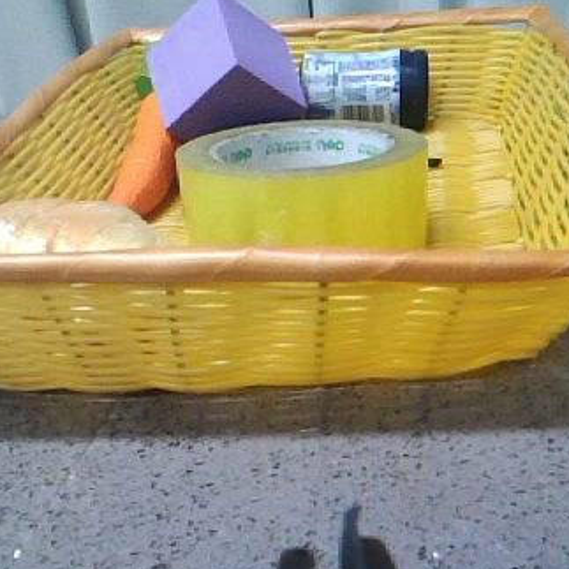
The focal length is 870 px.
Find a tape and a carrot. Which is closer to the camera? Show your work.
Tape: at (302, 182), depth: about 33.7 cm
Carrot: at (143, 154), depth: about 47.3 cm
Comparison: 33.7 < 47.3
Answer: tape
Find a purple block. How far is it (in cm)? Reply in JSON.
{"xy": [222, 64], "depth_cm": 46.3}
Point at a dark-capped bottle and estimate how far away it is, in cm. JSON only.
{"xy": [367, 88], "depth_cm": 53.3}
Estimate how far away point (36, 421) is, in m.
0.305
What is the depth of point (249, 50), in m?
0.476
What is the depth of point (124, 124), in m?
0.527
